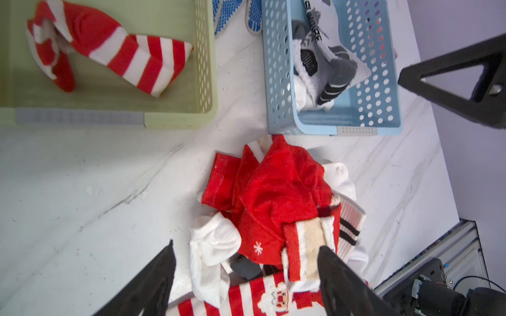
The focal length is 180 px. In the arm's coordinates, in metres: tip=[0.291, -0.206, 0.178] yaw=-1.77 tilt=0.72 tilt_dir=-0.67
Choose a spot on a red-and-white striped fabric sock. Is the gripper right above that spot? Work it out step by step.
Red-and-white striped fabric sock: at (67, 26)
Spot straight below the gripper: (212, 220)
Offset right in the picture ≈ -0.143 m
Offset up in the picture ≈ 0.175 m
Picture right, in the arm's axes = (cos(yaw), sin(yaw)) = (cos(-1.77), sin(-1.77)) = (-0.198, -0.980)
Picture up, in the arm's axes = (-sin(yaw), cos(yaw)) = (0.980, -0.198)
Move = offset right × picture right + offset up × picture up = -0.143 × (-0.198, -0.980) + 0.175 × (0.980, -0.198) = (0.200, 0.105) m
New position = tip + move = (0.291, -0.206) + (0.200, 0.105) = (0.491, -0.101) m
Length of the move = √(0.200² + 0.105²) = 0.226 m
Lined up (within 0.02 m)? 0.226 ≥ 0.02, so no
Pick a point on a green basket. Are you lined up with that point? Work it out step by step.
Green basket: at (185, 108)
Spot straight below the gripper: (212, 220)
Offset right in the picture ≈ -0.034 m
Offset up in the picture ≈ 0.133 m
Picture right, in the arm's axes = (cos(yaw), sin(yaw)) = (cos(-1.77), sin(-1.77)) = (-0.198, -0.980)
Picture up, in the arm's axes = (-sin(yaw), cos(yaw)) = (0.980, -0.198)
Move = offset right × picture right + offset up × picture up = -0.034 × (-0.198, -0.980) + 0.133 × (0.980, -0.198) = (0.137, 0.007) m
New position = tip + move = (0.291, -0.206) + (0.137, 0.007) = (0.428, -0.199) m
Length of the move = √(0.137² + 0.007²) = 0.137 m
Lined up (within 0.02 m)? 0.137 ≥ 0.02, so no
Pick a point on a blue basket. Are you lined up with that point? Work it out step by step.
Blue basket: at (364, 112)
Spot straight below the gripper: (212, 220)
Offset right in the picture ≈ 0.285 m
Offset up in the picture ≈ 0.162 m
Picture right, in the arm's axes = (cos(yaw), sin(yaw)) = (cos(-1.77), sin(-1.77)) = (-0.198, -0.980)
Picture up, in the arm's axes = (-sin(yaw), cos(yaw)) = (0.980, -0.198)
Move = offset right × picture right + offset up × picture up = 0.285 × (-0.198, -0.980) + 0.162 × (0.980, -0.198) = (0.102, -0.311) m
New position = tip + move = (0.291, -0.206) + (0.102, -0.311) = (0.393, -0.517) m
Length of the move = √(0.102² + (-0.311)²) = 0.327 m
Lined up (within 0.02 m)? 0.327 ≥ 0.02, so no
